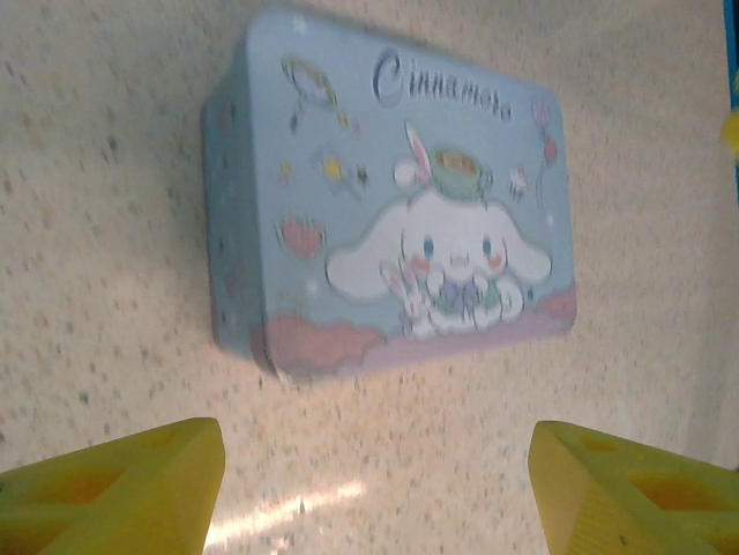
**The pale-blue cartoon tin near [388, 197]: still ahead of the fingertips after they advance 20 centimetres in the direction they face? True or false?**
false

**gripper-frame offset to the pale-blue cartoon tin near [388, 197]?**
0.4 centimetres to the right, 2.1 centimetres up, 10.2 centimetres forward

